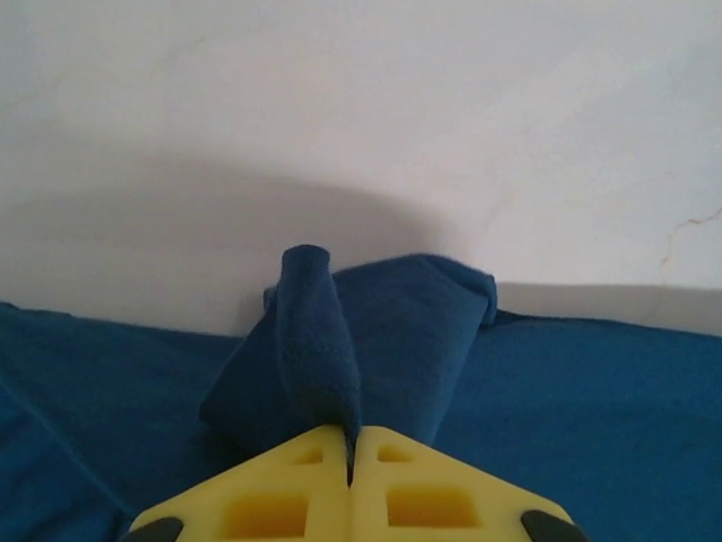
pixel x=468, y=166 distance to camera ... 28.5 cm
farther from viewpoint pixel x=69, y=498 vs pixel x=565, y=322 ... Pixel x=565, y=322
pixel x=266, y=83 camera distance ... 24.6 cm
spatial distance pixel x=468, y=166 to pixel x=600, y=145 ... 9.7 cm
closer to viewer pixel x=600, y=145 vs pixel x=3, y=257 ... Pixel x=3, y=257
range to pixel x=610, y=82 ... 33.5 cm
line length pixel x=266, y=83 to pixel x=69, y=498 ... 18.7 cm
